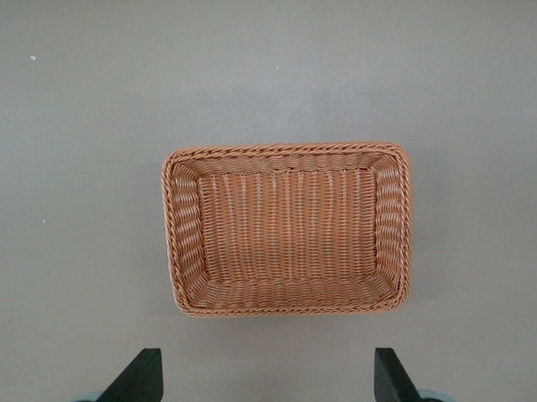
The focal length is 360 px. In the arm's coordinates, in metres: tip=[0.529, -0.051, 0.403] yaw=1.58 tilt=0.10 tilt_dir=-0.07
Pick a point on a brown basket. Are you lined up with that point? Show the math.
Brown basket: at (281, 229)
Going straight down, the gripper lands at: (287, 213)
Offset right in the image: about -0.008 m
Offset up in the image: about -0.026 m
Image right, in the arm's axes = (cos(yaw), sin(yaw)) = (cos(1.58), sin(1.58)) = (-0.009, 1.000)
Image up, in the arm's axes = (-sin(yaw), cos(yaw)) = (-1.000, -0.009)
Move = offset right * image right + offset up * image up = -0.008 * (-0.009, 1.000) + (-0.026) * (-1.000, -0.009) = (0.026, -0.008) m
New position = tip + move = (0.529, -0.051) + (0.026, -0.008) = (0.555, -0.059) m
Length of the move = sqrt(0.026^2 + (-0.008)^2) = 0.027 m
Lined up (within 0.02 m)? 0.027 >= 0.02, so no
